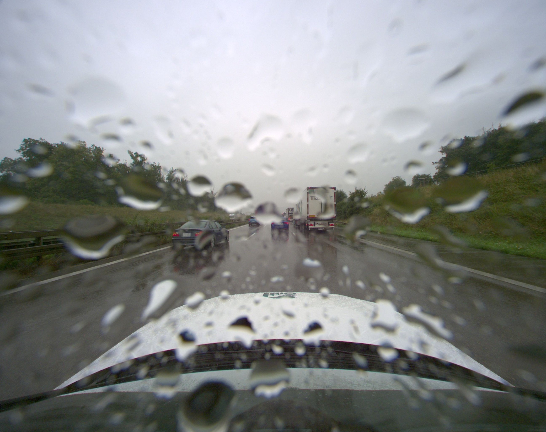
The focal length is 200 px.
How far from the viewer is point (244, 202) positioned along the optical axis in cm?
7534

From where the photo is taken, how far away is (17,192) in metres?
55.6

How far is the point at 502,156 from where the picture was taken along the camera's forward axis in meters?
69.2

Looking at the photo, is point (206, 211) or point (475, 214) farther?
point (475, 214)

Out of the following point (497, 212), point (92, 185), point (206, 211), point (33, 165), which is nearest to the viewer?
point (206, 211)

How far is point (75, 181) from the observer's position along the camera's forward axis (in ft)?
168

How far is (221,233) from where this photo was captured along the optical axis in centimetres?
1103

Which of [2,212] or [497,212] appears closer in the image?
[497,212]

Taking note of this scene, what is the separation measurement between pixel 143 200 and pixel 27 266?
3107 inches

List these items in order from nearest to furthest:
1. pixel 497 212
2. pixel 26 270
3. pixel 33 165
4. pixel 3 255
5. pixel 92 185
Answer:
pixel 3 255
pixel 26 270
pixel 497 212
pixel 92 185
pixel 33 165

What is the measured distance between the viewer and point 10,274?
17.8ft

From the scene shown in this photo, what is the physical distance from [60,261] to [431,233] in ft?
67.7

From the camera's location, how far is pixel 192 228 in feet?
29.1

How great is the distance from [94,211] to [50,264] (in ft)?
148

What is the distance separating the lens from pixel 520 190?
12.0 metres

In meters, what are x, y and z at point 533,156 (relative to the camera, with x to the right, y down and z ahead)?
(78.52, -17.70, 62.61)

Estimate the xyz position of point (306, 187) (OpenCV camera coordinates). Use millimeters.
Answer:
(2638, -2360, 18143)

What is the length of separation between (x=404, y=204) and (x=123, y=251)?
25712 millimetres

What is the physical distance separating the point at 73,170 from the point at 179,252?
63338 millimetres

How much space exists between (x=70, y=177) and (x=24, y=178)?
95.7 feet

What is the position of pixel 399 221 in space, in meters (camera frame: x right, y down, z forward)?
(12.97, 0.70, 21.68)

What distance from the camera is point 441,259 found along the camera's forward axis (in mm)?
6727

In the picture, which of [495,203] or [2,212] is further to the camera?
[2,212]
